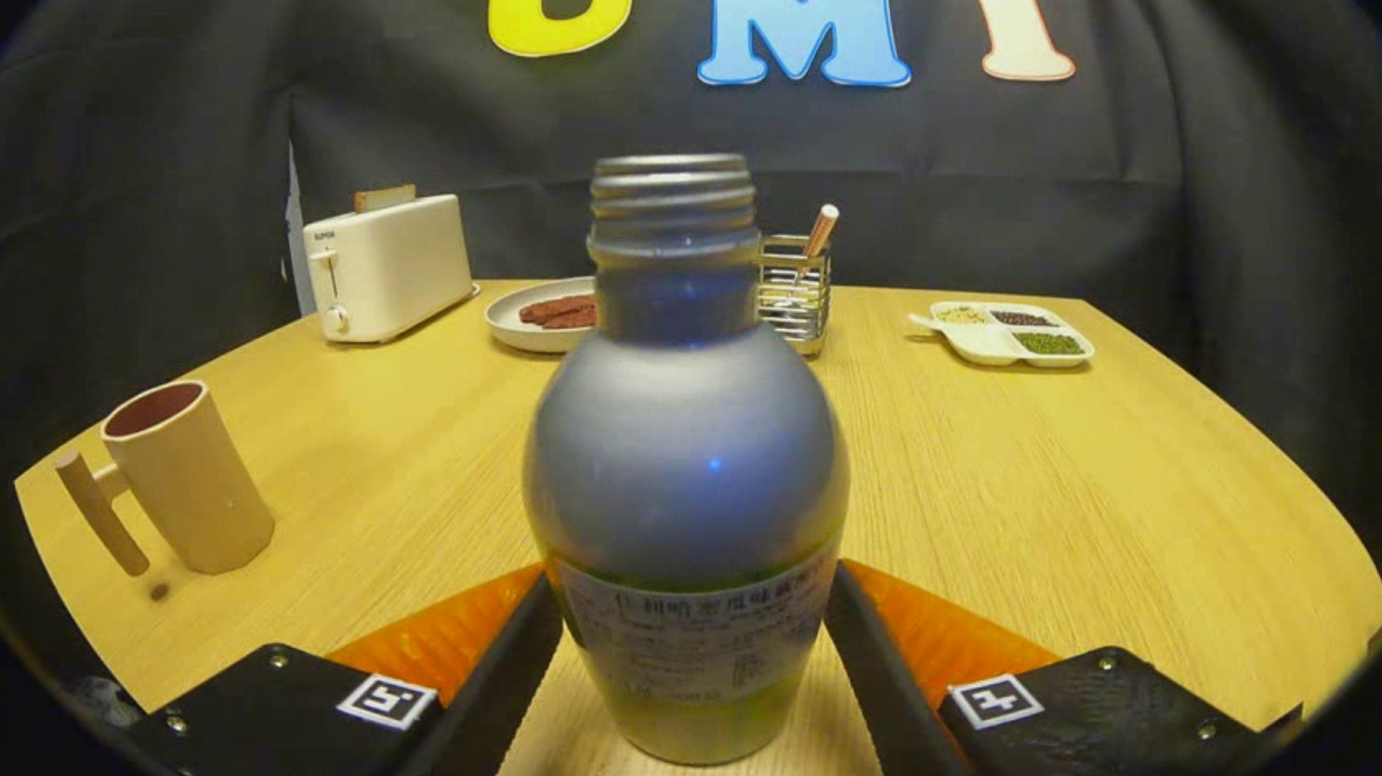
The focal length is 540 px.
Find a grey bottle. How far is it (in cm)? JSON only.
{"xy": [686, 477], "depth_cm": 8.6}
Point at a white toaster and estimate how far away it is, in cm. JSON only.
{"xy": [387, 255], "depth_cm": 54.3}
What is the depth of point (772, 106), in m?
0.70
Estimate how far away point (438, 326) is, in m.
0.59
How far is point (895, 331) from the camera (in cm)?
50.3
